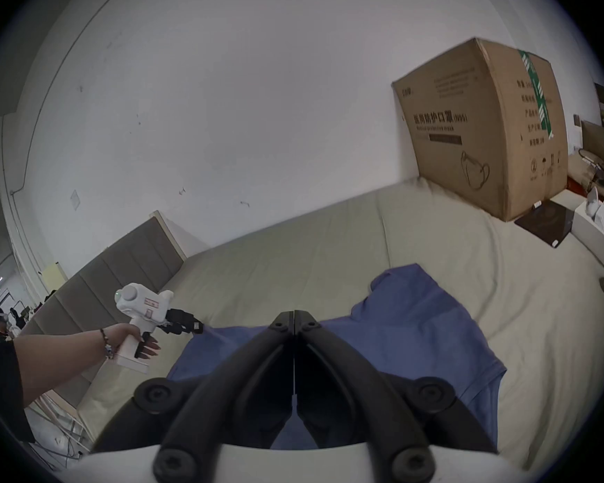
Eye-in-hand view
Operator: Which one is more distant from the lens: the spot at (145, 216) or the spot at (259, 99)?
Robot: spot at (145, 216)
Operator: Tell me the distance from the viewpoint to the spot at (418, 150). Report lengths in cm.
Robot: 79.1
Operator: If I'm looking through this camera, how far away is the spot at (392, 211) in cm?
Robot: 67.3
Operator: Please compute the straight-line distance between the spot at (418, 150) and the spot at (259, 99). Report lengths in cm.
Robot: 80.7
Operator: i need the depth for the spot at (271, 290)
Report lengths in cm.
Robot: 54.5
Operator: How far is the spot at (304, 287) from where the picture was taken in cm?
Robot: 50.9
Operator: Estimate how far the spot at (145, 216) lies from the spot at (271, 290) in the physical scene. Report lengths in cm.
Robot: 117.7
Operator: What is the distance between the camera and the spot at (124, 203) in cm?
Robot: 103.6
